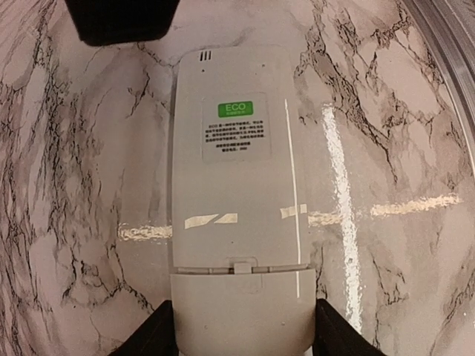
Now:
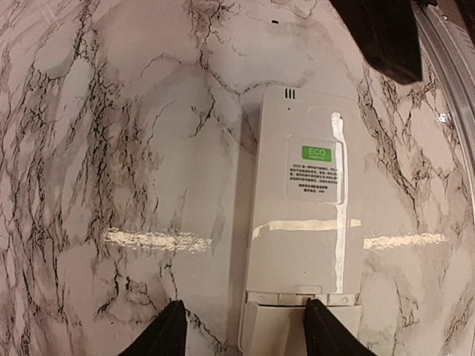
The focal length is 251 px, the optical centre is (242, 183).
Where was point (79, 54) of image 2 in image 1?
[37, 62]
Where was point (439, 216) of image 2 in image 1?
[423, 168]
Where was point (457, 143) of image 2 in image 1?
[441, 83]
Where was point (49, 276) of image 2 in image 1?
[24, 268]
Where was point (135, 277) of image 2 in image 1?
[87, 260]
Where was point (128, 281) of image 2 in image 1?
[82, 265]
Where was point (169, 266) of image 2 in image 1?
[114, 247]
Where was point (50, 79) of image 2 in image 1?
[15, 91]
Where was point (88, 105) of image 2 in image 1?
[44, 107]
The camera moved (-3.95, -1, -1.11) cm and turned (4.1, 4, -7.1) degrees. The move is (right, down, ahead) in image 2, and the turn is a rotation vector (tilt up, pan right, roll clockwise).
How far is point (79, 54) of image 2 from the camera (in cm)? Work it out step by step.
Same point in image 1: (37, 62)
Lens distortion: too large to triangulate
Depth: about 15.1 cm
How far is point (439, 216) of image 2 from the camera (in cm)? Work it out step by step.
Same point in image 1: (423, 168)
Lens distortion: too large to triangulate
Depth: about 13.0 cm
